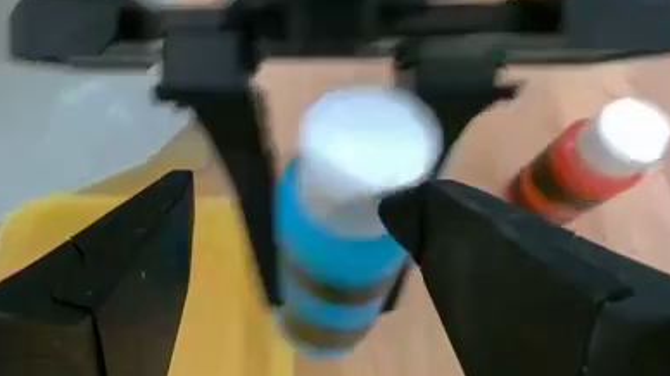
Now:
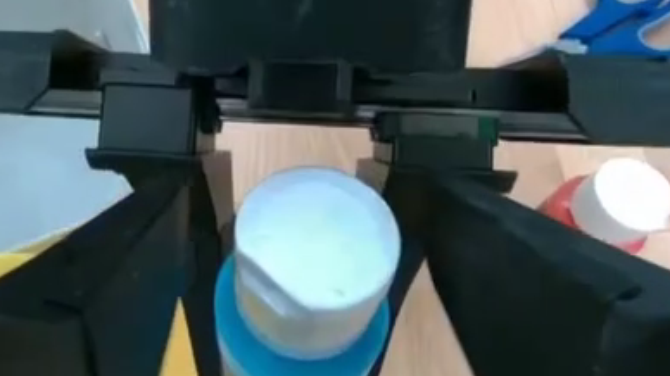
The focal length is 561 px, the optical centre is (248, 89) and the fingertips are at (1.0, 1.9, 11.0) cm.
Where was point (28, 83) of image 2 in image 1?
[99, 33]
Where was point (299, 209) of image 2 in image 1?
[354, 115]
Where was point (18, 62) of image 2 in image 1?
[90, 15]
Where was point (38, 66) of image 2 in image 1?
[108, 17]
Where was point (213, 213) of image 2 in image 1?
[257, 140]
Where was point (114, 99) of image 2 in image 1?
[175, 42]
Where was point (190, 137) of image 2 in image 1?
[238, 72]
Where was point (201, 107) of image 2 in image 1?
[246, 47]
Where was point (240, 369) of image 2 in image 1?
[301, 256]
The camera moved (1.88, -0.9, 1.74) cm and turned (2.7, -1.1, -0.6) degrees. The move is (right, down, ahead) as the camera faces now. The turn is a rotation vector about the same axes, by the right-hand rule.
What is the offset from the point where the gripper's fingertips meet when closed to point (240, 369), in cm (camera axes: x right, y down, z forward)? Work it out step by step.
Same point in image 1: (301, 256)
Lens distortion: small
Without the rotation = (301, 256) rotated by (-2.7, 1.1, 0.6) degrees = (311, 286)
Shift in y = 286 - 369 = -83 px
Pixels from centre = 286 - 89 = 197 px
Depth = (focal length · move down - pixels from centre · move ahead) / shift = (561 · (-0.9) - 197 · 1.74) / (-83) = (-504.9 - 342.78) / (-83) = -847.68 / (-83) = 10.2 cm
Right of the camera = (x - centre x) · depth / focal length = (240 - 248) · 10.2 / 561 = -0.1 cm
Down from the camera = (y - centre y) · depth / focal length = (369 - 89) · 10.2 / 561 = 5.1 cm
Offset = (right, down, depth) - fingertips = (-0.1, 5.1, 10.2) - (1.0, 1.9, 11.0) = (-1.1, 3.2, -0.8) cm
If I closed now, would that point be between the fingertips? no
